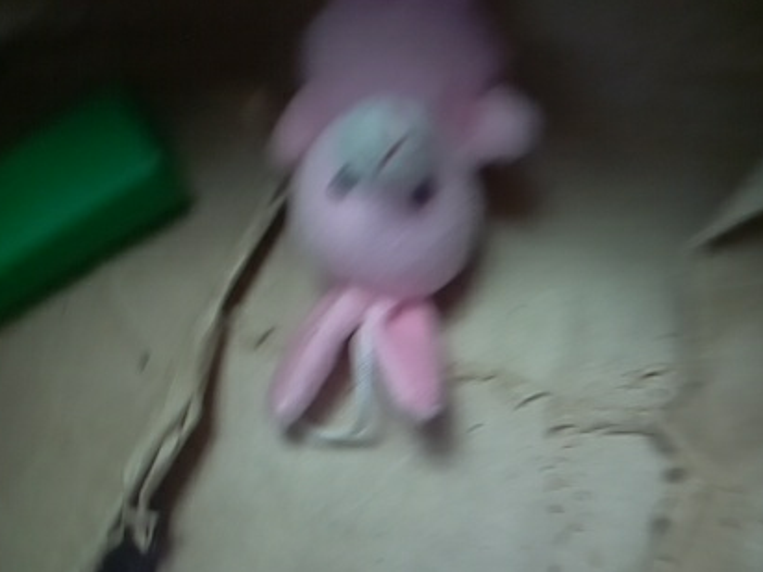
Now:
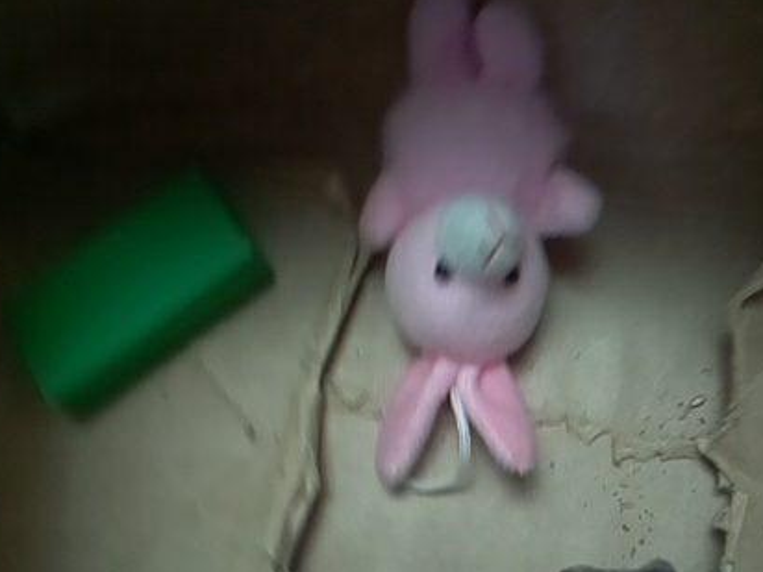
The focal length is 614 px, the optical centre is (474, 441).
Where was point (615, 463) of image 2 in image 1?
[551, 431]
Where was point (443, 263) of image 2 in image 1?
[345, 174]
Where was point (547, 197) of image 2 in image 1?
[478, 114]
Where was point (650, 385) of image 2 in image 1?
[599, 347]
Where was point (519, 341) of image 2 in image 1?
[442, 278]
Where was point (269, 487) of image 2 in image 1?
[150, 421]
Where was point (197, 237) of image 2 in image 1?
[113, 147]
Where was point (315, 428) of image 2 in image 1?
[209, 360]
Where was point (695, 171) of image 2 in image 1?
[669, 115]
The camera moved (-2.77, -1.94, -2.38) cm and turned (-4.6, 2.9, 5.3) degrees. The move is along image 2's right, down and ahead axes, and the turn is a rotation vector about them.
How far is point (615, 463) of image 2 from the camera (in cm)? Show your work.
Match in image 1: (551, 431)
Lens distortion: small
Corrected for the turn = (551, 431) rotated by (4.6, -2.9, -5.3) degrees = (516, 376)
Shift in x = 516 - 615 = -99 px
Pixels from centre = 516 - 474 = 42 px
Depth = (focal length * move right - pixels from centre * move ahead) / shift = (614 * (-2.77) - 42 * (-2.38)) / (-99) = (-1700.78 - (-99.96)) / (-99) = -1600.82 / (-99) = 16.2 cm
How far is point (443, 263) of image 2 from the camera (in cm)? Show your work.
Match in image 1: (345, 174)
Lens distortion: small
Corrected for the turn = (345, 174) rotated by (4.6, -2.9, -5.3) degrees = (279, 125)
Shift in x = 279 - 443 = -164 px
Pixels from centre = 279 - 474 = -195 px
Depth = (focal length * move right - pixels from centre * move ahead) / shift = (614 * (-2.77) - (-195) * (-2.38)) / (-164) = (-1700.78 - 464.1) / (-164) = -2164.88 / (-164) = 13.2 cm
